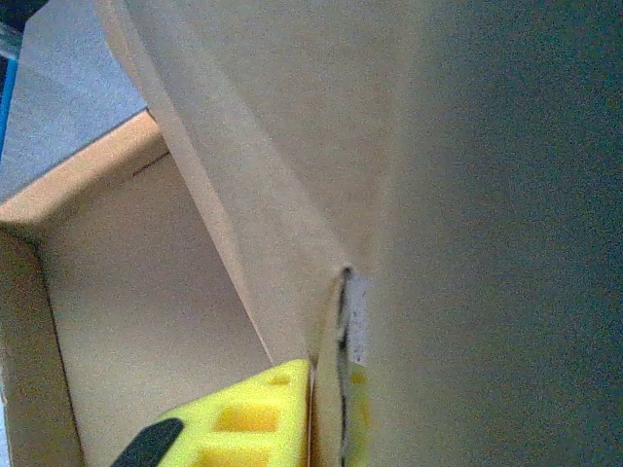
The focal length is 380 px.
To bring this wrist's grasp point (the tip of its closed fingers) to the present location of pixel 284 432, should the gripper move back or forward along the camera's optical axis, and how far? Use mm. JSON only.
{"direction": "back", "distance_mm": 32}

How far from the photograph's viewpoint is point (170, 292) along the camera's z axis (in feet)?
1.026

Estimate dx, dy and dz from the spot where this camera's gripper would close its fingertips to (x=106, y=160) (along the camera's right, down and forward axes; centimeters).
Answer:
(-18.2, -10.2, 23.7)

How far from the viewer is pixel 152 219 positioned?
33.8 cm

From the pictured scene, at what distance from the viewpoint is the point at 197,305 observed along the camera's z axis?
298mm

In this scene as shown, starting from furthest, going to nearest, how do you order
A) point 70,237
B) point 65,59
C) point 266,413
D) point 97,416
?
point 65,59
point 70,237
point 97,416
point 266,413

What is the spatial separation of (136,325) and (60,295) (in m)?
0.087

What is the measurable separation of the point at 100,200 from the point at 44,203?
0.044m

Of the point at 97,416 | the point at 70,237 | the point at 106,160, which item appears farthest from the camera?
the point at 70,237

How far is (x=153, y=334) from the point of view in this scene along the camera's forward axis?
0.309m

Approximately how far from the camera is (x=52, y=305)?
0.340 metres

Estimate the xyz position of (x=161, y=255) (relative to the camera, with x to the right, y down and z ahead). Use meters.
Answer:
(-0.130, 0.015, 0.325)

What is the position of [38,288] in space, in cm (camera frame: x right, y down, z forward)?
(-24.5, 4.6, 33.7)

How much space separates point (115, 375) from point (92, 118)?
31.5 cm

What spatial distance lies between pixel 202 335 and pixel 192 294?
3.5 cm

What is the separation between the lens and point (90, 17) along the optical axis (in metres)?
0.517

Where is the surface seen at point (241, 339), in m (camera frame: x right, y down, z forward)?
(-0.050, 0.072, 0.271)

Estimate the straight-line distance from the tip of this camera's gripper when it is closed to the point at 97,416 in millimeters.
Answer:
295

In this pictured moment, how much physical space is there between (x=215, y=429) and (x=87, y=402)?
1.046ft

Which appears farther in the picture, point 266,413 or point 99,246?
point 99,246

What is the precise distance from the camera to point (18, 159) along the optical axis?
569 millimetres

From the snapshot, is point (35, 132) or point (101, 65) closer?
point (101, 65)

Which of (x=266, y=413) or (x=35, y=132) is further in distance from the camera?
(x=35, y=132)

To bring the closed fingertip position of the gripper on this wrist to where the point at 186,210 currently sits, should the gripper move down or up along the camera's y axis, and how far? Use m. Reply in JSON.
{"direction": "up", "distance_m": 0.058}

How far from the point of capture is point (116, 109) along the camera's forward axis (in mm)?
431

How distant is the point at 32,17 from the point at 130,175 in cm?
53.5

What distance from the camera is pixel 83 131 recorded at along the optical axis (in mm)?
467
